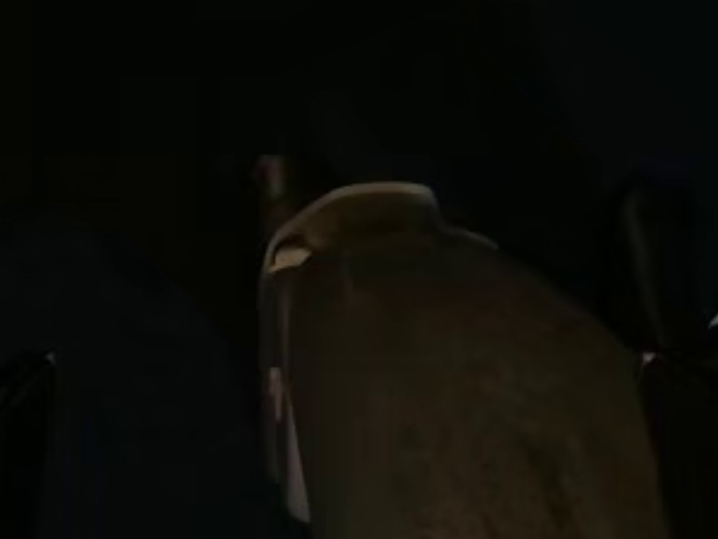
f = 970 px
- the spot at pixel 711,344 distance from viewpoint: 19.2in
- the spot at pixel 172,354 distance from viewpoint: 22.7in
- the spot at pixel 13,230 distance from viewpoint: 21.5in
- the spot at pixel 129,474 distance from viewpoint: 22.4in
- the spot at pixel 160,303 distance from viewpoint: 22.6in
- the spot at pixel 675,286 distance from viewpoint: 23.0in
